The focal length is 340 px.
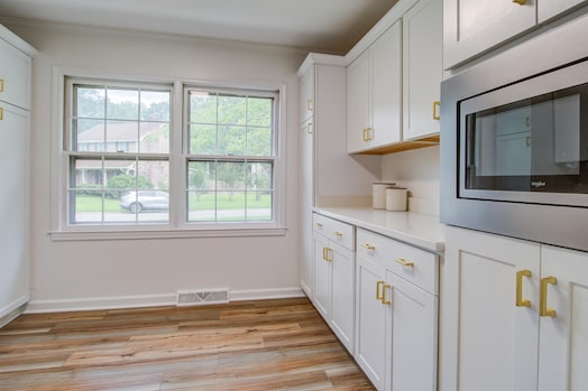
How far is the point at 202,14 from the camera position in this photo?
8.71 feet

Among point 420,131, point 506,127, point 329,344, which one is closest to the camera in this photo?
point 506,127

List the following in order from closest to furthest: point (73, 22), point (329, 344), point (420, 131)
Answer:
point (420, 131) → point (329, 344) → point (73, 22)

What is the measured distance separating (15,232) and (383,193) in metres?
2.91

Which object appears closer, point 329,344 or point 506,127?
point 506,127

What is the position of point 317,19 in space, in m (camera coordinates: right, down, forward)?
(0.19, -1.43, 2.68)

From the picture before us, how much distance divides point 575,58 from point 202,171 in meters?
2.98

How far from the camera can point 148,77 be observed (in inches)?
122

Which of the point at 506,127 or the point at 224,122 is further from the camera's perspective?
the point at 224,122

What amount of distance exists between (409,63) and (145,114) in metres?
2.43

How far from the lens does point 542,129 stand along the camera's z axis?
0.83 meters

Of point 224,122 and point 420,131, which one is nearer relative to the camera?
point 420,131

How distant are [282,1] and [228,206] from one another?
1.87 metres

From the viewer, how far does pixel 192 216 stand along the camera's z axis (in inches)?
130

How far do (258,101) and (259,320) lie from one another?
2044 millimetres

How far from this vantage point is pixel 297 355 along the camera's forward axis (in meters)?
2.24

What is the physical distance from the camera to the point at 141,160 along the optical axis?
3193 mm

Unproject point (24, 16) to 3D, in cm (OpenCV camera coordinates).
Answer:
(-218, -146, 282)

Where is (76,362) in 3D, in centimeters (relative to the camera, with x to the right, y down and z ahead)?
(-135, 104, 225)

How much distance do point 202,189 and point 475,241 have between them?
2.68 metres

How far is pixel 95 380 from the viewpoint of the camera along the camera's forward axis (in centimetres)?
205

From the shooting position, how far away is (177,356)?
228 centimetres

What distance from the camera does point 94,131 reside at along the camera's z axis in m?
3.15
